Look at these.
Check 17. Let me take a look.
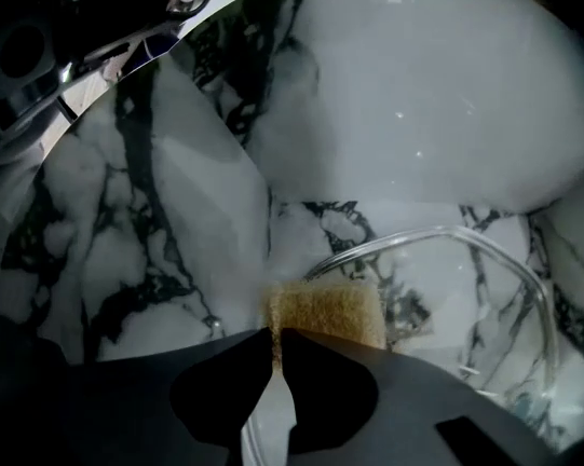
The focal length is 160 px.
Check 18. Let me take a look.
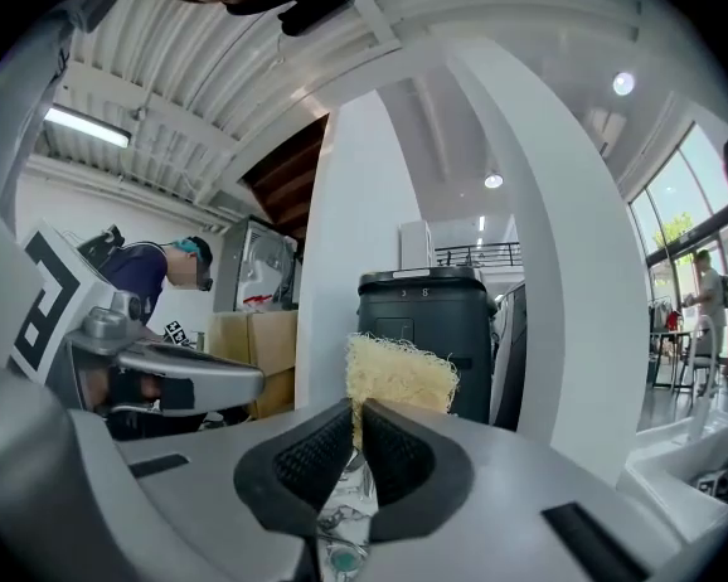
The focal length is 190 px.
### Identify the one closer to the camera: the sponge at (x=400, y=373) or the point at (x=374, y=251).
the sponge at (x=400, y=373)

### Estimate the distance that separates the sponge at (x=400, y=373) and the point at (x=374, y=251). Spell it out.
one hundred forty-one centimetres

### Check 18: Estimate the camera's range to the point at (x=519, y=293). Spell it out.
seventy-six centimetres

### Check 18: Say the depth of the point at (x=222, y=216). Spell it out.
two hundred forty-nine centimetres

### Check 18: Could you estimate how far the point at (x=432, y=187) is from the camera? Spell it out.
four hundred ten centimetres

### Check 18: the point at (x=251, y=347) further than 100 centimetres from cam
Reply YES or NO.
NO

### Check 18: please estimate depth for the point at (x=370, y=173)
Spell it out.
one hundred fifty-six centimetres

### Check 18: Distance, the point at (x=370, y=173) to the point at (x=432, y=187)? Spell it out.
three hundred twenty-nine centimetres

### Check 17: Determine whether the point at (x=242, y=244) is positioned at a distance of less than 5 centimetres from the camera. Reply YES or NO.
NO

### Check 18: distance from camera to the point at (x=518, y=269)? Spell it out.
four hundred thirty-three centimetres

